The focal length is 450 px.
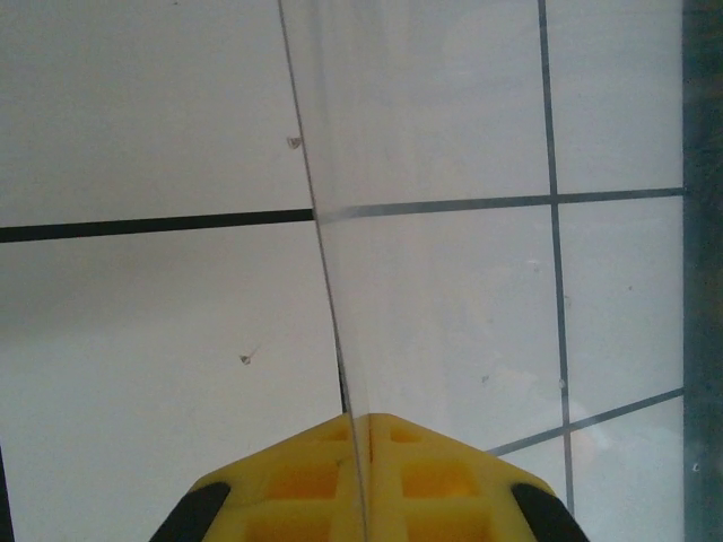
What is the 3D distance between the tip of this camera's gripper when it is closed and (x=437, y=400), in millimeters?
81

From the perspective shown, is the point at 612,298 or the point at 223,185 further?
the point at 612,298

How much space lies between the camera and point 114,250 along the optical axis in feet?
0.41

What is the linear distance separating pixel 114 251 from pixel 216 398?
0.173 ft

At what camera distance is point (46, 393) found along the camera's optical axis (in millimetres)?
121

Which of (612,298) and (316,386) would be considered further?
(612,298)

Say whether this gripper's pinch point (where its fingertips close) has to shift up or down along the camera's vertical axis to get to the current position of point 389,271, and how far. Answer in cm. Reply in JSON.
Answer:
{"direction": "up", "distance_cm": 3.5}

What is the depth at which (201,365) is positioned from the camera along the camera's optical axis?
13.6 centimetres

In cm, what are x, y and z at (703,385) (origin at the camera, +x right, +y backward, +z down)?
(17.7, -22.7, 5.8)

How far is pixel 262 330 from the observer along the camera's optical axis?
143mm

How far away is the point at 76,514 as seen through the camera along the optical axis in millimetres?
125

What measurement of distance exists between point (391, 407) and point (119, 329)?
0.09m

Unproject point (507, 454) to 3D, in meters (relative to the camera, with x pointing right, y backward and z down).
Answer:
(0.061, -0.182, 0.074)

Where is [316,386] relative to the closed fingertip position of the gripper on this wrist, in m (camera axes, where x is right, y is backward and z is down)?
(-0.016, -0.056, 0.004)

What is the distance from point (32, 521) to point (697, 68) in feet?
1.05

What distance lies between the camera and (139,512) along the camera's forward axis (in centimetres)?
13.1

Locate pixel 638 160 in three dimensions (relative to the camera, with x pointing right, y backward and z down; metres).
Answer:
(0.129, -0.204, -0.052)

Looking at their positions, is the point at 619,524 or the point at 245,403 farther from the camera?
the point at 619,524

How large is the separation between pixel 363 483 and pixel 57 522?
0.11 meters

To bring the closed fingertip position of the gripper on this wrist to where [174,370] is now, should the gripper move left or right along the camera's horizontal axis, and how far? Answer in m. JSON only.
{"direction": "left", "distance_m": 0.057}

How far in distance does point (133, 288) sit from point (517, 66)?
162 mm

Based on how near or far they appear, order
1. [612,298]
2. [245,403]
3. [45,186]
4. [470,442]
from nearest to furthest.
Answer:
[45,186], [245,403], [470,442], [612,298]

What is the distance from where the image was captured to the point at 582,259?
193 millimetres

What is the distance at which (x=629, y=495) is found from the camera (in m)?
0.21

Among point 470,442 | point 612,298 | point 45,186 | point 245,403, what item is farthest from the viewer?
point 612,298

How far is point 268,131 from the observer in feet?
0.46

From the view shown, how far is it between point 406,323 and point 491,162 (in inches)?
2.82
